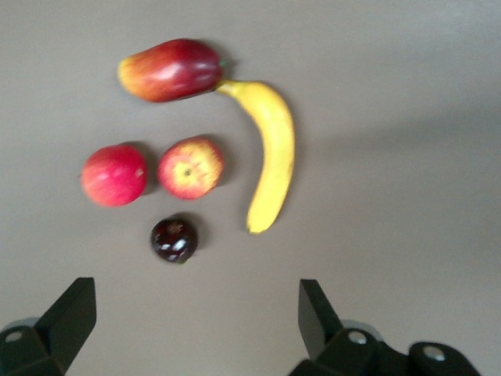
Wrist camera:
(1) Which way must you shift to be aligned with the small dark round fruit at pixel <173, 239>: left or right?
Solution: left
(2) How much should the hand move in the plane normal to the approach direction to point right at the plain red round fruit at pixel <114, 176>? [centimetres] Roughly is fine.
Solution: 11 left / 3 up
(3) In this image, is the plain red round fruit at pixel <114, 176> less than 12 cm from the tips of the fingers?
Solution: no
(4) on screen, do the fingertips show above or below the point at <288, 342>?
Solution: above
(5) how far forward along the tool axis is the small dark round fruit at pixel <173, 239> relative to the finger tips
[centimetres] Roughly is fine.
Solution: 26
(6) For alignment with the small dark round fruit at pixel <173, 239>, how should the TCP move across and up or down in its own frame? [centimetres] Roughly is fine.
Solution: 5 left / 5 down
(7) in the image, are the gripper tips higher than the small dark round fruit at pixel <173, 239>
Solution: no
